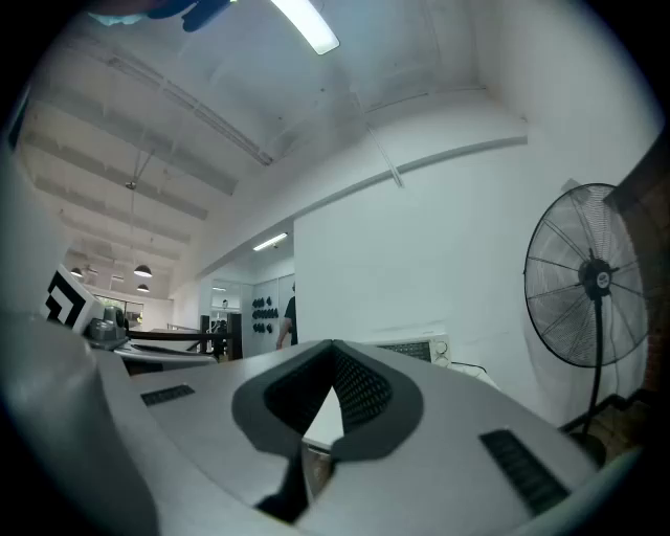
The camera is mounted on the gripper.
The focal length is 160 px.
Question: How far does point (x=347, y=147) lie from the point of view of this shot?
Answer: Approx. 1356 mm.

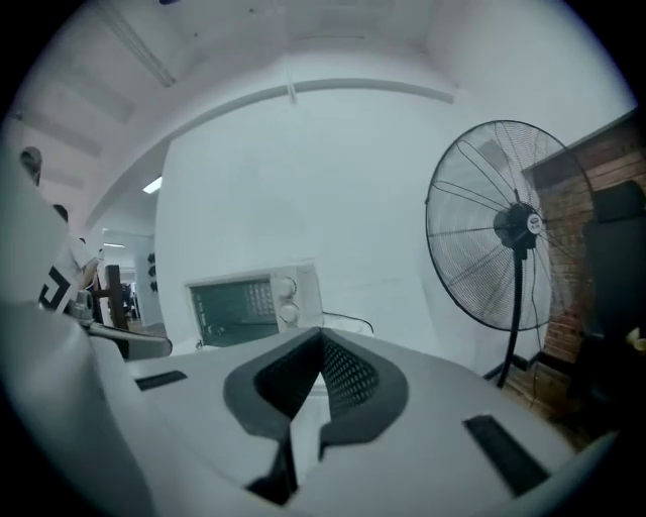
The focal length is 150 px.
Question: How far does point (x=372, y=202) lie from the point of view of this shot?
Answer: Approx. 650 mm.

